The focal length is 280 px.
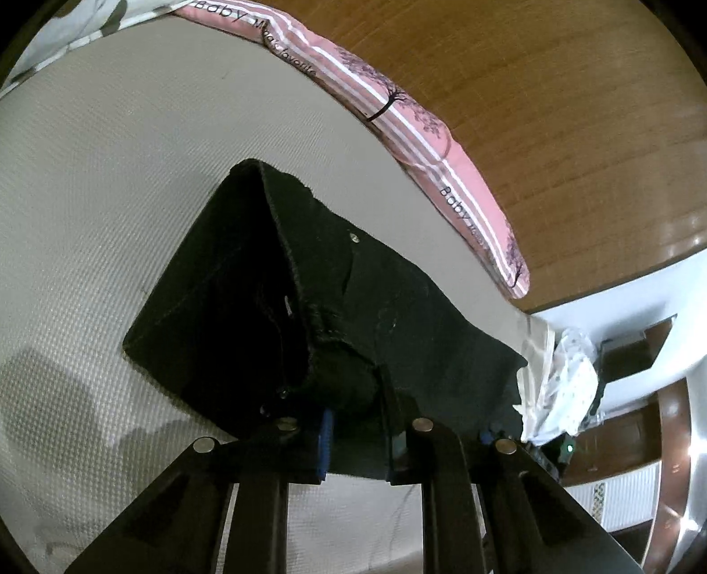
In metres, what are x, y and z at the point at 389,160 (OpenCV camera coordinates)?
(0.062, -0.220, 0.443)

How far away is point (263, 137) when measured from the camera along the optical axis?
0.803ft

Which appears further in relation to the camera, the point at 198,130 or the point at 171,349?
the point at 198,130

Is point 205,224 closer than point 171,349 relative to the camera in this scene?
No

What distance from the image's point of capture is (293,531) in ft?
0.43

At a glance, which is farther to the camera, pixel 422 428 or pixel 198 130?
pixel 198 130

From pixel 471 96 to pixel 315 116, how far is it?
40.5cm

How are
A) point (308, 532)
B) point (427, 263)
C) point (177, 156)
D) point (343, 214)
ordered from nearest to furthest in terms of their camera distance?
point (308, 532) < point (177, 156) < point (343, 214) < point (427, 263)

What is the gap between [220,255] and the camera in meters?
0.16

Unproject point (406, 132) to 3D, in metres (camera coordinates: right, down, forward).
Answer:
(0.091, -0.268, 0.417)

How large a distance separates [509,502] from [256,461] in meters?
0.07

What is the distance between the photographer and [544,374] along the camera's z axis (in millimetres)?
959

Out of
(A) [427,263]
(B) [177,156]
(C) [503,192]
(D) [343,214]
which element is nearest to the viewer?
(B) [177,156]

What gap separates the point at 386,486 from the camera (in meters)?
0.20

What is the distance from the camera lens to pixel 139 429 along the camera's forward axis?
0.10 m

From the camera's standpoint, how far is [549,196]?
2.014ft

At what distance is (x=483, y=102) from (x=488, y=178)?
0.712 feet

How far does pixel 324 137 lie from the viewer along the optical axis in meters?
0.32

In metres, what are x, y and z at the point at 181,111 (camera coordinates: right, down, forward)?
(-0.158, -0.164, 0.178)

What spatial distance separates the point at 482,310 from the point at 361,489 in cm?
47.3

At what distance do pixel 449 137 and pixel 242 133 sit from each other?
398 mm

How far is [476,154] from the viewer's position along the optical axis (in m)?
0.59

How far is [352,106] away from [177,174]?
34.2 centimetres
